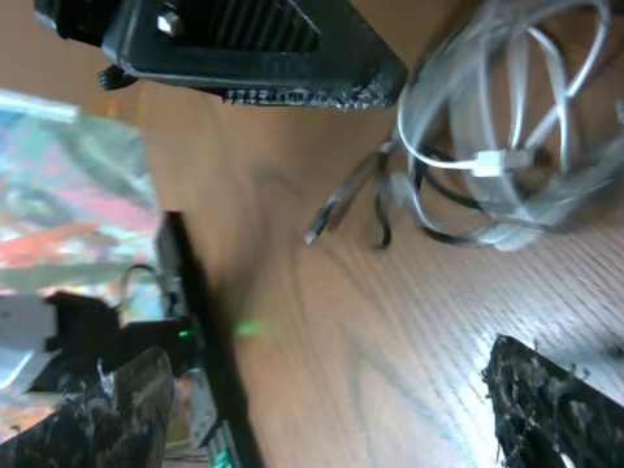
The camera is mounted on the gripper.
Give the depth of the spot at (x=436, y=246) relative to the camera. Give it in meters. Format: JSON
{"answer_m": 0.244}
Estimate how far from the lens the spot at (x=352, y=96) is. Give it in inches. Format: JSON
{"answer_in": 5.1}
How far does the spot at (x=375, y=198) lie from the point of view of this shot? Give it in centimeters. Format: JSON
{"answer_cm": 28.8}
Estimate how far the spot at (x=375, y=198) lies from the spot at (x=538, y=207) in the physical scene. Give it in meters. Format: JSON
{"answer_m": 0.111}
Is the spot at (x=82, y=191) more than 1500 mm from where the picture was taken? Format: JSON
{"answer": false}
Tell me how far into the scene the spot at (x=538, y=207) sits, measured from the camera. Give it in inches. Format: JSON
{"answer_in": 7.8}
